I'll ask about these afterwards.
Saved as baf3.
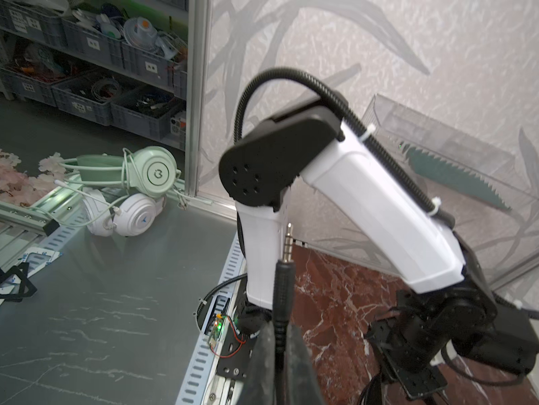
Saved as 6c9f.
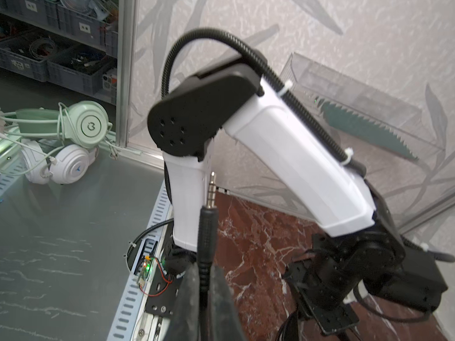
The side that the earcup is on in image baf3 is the left.
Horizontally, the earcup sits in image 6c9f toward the left.
